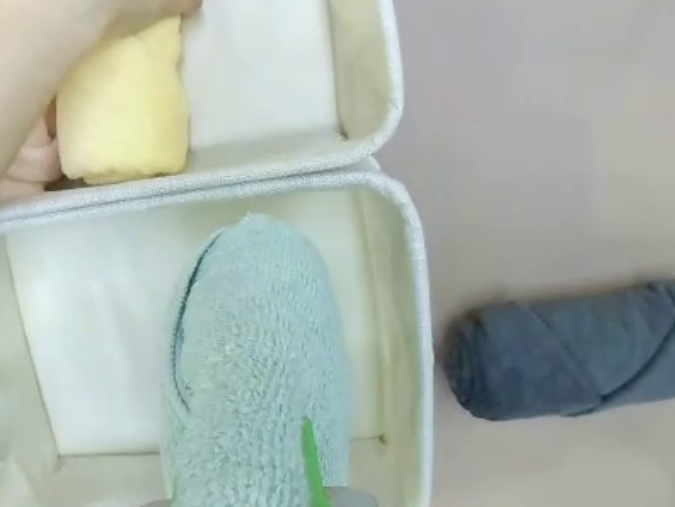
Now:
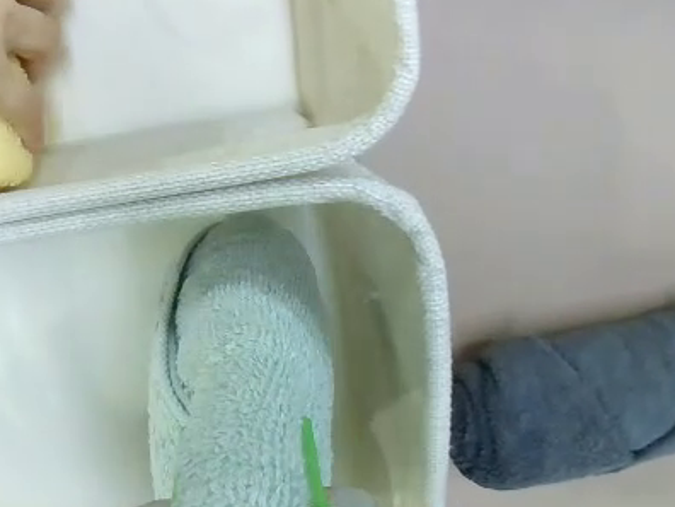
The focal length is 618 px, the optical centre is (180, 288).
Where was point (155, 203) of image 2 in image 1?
[246, 185]
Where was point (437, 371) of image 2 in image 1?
[420, 294]
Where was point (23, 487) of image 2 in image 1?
[118, 420]
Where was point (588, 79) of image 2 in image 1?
[562, 104]
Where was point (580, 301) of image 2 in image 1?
[559, 278]
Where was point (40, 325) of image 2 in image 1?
[143, 287]
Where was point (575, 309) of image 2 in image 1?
[555, 285]
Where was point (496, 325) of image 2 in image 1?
[491, 295]
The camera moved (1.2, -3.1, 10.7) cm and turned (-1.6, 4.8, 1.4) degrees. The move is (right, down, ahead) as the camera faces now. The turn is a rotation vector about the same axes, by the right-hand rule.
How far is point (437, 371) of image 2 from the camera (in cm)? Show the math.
Same point in image 1: (420, 294)
Lens distortion: too large to triangulate
Estimated depth ≈ 16.7 cm
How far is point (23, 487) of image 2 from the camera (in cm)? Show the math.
Same point in image 1: (118, 420)
Lens distortion: too large to triangulate
Estimated depth ≈ 35.5 cm
